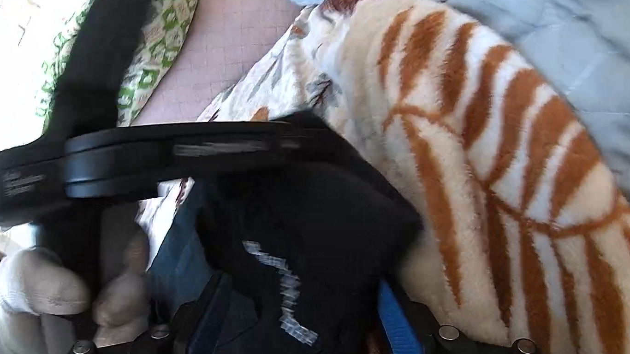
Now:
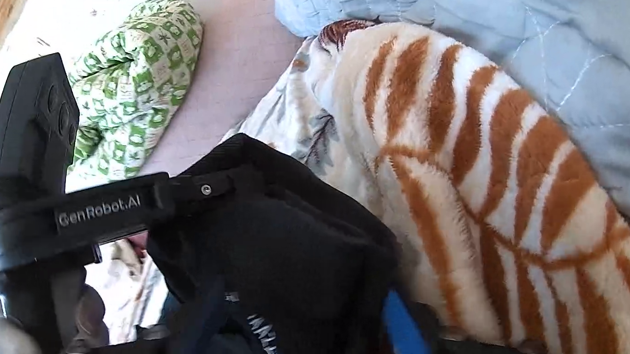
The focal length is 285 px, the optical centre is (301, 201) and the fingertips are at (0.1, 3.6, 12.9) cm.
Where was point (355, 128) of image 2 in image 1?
[365, 91]
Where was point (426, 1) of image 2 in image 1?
out of view
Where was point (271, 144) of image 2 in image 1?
[264, 107]
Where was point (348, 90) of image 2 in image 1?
[360, 53]
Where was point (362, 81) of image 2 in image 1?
[377, 45]
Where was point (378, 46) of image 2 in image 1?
[395, 13]
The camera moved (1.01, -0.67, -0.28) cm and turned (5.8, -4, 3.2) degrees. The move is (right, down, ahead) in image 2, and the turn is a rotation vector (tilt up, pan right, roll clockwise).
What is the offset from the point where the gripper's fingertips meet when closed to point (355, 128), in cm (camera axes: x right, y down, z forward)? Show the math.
In image 1: (365, 91)
Lens distortion: too large to triangulate
Estimated depth ≈ 12.4 cm
Right of the camera = (x - centre x) × depth / focal length = (355 - 301) × 12.4 / 285 = 2.3 cm
Down from the camera = (y - centre y) × depth / focal length = (128 - 201) × 12.4 / 285 = -3.2 cm
Offset = (right, down, depth) - fingertips = (2.3, -3.2, 12.4) - (0.1, 3.6, 12.9) = (2.2, -6.8, -0.5) cm
Would the fingertips close on that exact spot? no
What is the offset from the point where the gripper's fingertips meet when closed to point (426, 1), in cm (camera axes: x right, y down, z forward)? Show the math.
In image 1: out of view, so can't triangulate
Estimated depth ≈ 11.3 cm
Right of the camera ≈ 6.7 cm
Down from the camera ≈ -10.7 cm
Offset = (right, down, depth) - fingertips = (6.7, -10.7, 11.3) - (0.1, 3.6, 12.9) = (6.6, -14.3, -1.6) cm
Would the fingertips close on that exact spot? no
